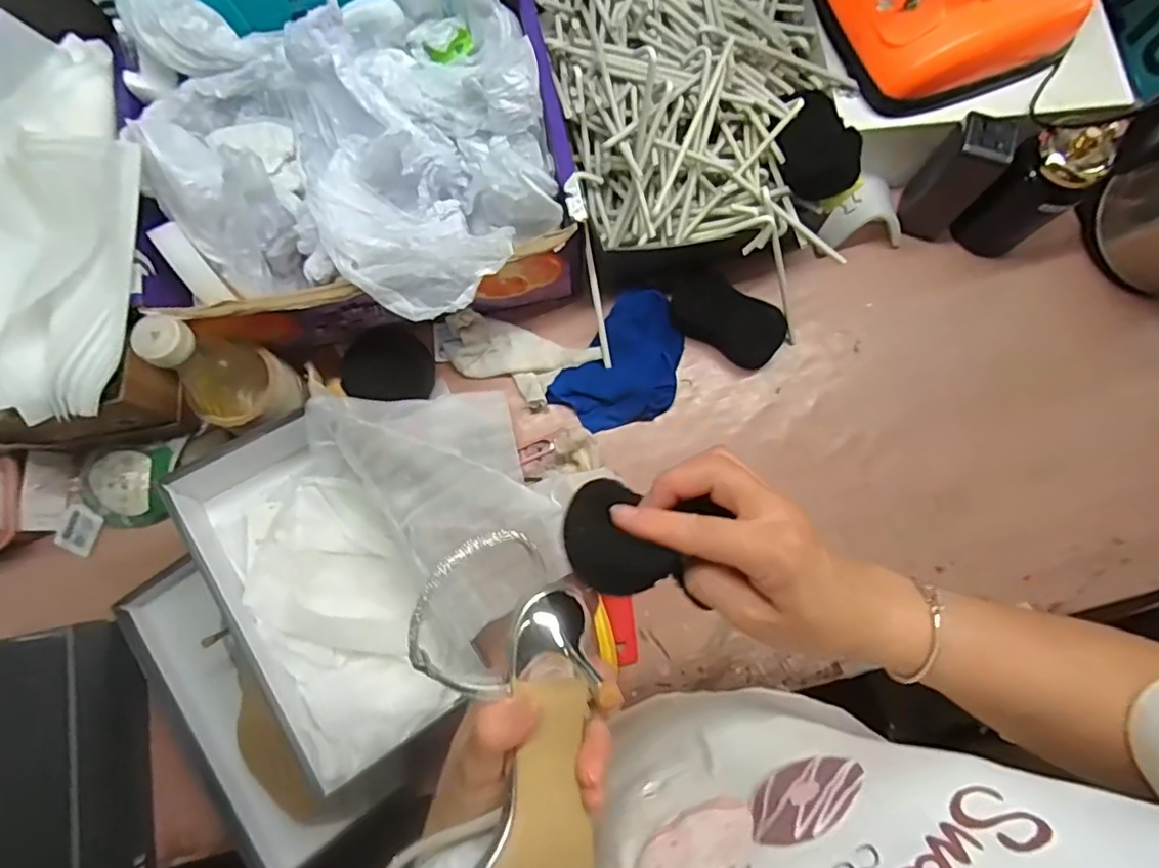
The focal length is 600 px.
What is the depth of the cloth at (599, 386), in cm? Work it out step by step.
Endpoints: (669, 303), (580, 420)
Physical size ≈ 15.9 cm
Size in the image = sqrt((669 - 580)^2 + (420 - 303)^2) = 147 px
Depth = focal length * physical size / size in the image = 600 * 15.9 / 147 = 64.9 cm
